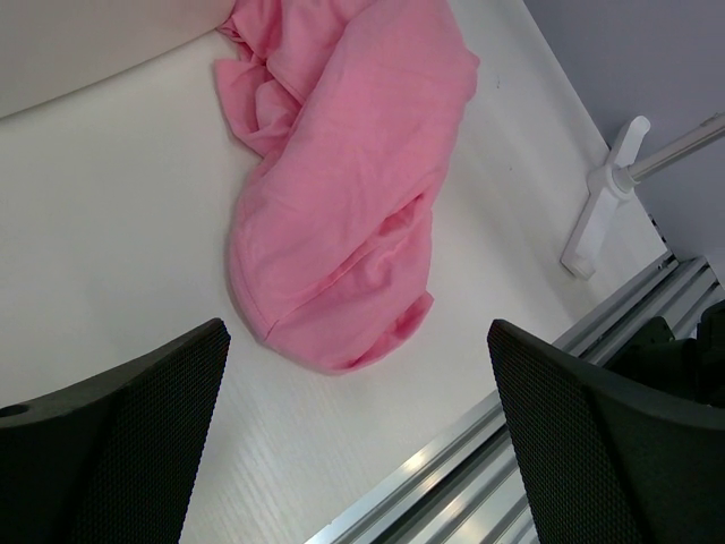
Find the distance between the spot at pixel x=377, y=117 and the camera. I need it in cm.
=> approx. 32.5 centimeters
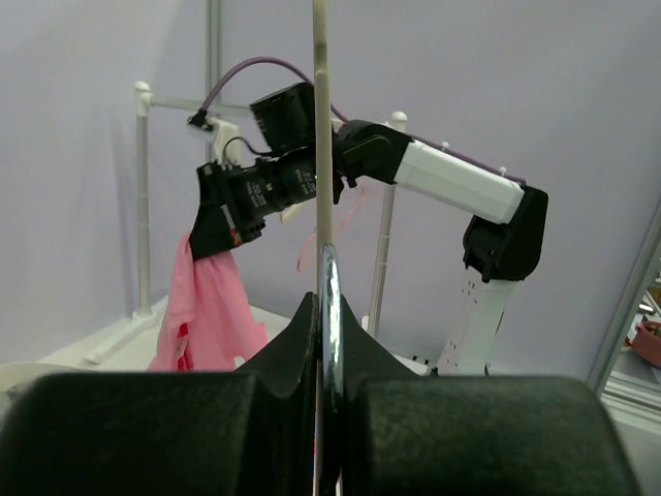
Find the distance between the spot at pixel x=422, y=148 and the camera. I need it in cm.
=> approx. 45.2 centimeters
